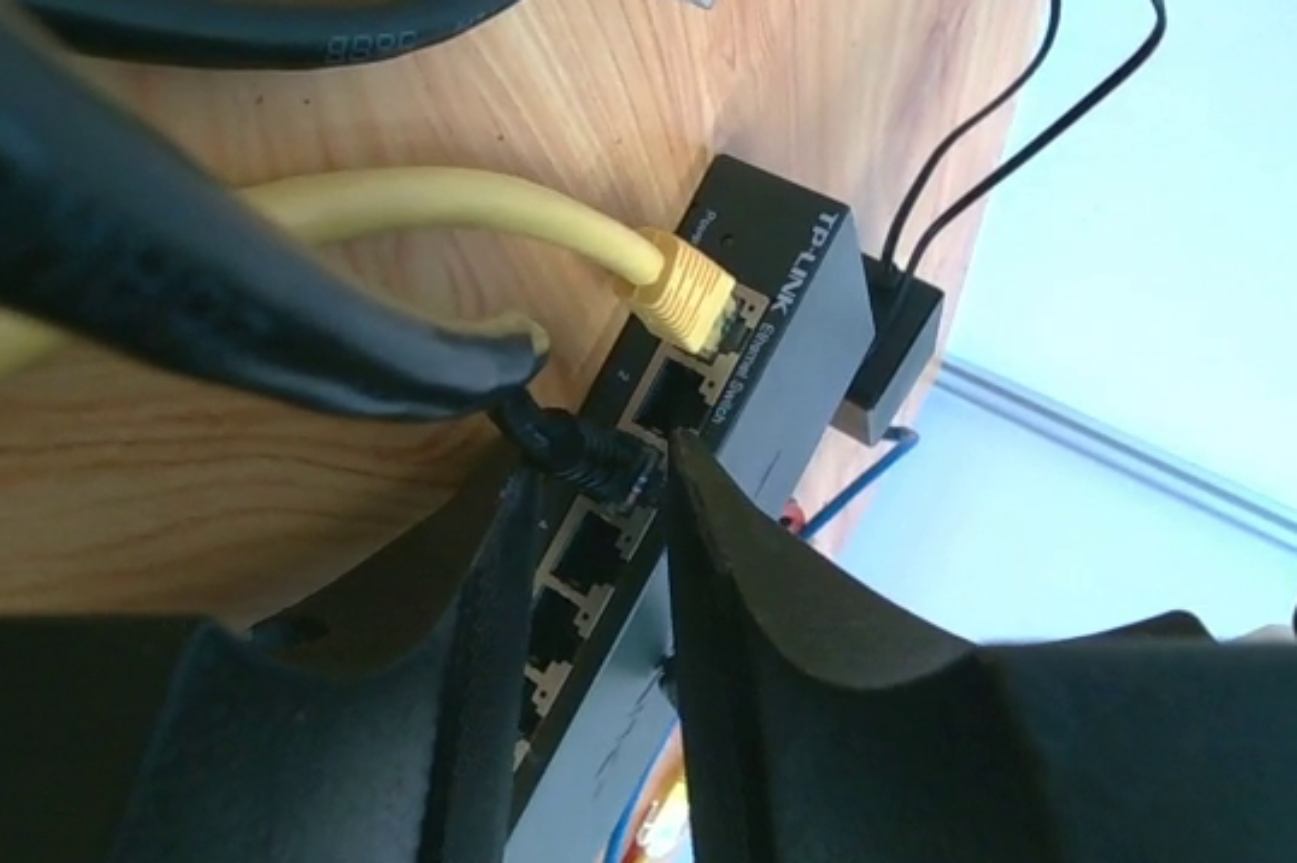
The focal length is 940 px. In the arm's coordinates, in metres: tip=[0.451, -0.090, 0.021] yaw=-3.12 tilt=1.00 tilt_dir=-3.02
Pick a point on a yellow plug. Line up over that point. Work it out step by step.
Yellow plug: pixel (683, 304)
Spot straight below the gripper: (599, 454)
Error right in the picture: about 0.015 m
Error up in the picture: about 0.025 m
Picture right, in the arm's axes = (cos(yaw), sin(yaw)) = (cos(-3.12), sin(-3.12)) = (-1.000, -0.022)
Picture up, in the arm's axes = (-sin(yaw), cos(yaw)) = (0.022, -1.000)
Move = error right * picture right + error up * picture up = 0.015 * (-1.000, -0.022) + 0.025 * (0.022, -1.000) = (-0.014, -0.025) m
Target = tip + move = (0.451, -0.090) + (-0.014, -0.025) = (0.437, -0.115) m
Distance to move = sqrt((-0.014)^2 + (-0.025)^2) = 0.029 m
Lined up before moving (within 0.02 m)? 0.029 >= 0.02, so no
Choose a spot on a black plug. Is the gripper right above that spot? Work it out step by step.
Black plug: pixel (905, 304)
Spot straight below the gripper: (599, 454)
Error right in the picture: about 0.150 m
Error up in the picture: about -0.079 m, after correcting for the viewing angle (in raw pixels, the point is above the landing spot)
Picture right, in the arm's axes = (cos(yaw), sin(yaw)) = (cos(-3.12), sin(-3.12)) = (-1.000, -0.022)
Picture up, in the arm's axes = (-sin(yaw), cos(yaw)) = (0.022, -1.000)
Move = error right * picture right + error up * picture up = 0.150 * (-1.000, -0.022) + (-0.079) * (0.022, -1.000) = (-0.152, 0.076) m
Target = tip + move = (0.451, -0.090) + (-0.152, 0.076) = (0.299, -0.014) m
Distance to move = sqrt((-0.152)^2 + 0.076^2) = 0.170 m
Lined up (within 0.02 m)? 0.170 >= 0.02, so no
